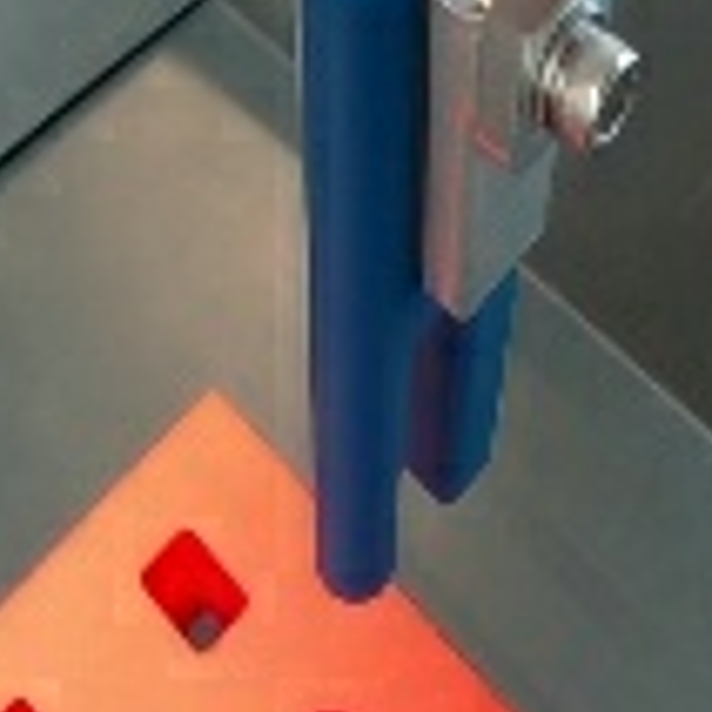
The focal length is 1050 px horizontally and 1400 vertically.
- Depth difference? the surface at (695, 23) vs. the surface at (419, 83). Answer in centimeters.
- Looks like 25.0 cm.
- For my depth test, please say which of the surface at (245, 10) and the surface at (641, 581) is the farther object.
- The surface at (245, 10) is the farther one.
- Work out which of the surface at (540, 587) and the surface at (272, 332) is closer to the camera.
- Looks like the surface at (540, 587).
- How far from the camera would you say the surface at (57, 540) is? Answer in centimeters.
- 43.5 cm or so.
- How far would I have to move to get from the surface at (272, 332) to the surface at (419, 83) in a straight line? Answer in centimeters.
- Straight line: 36.3 cm.
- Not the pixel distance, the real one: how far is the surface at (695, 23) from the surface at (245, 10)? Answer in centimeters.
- Straight line: 28.1 cm.
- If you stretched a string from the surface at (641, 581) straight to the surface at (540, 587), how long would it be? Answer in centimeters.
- Around 4.1 cm.
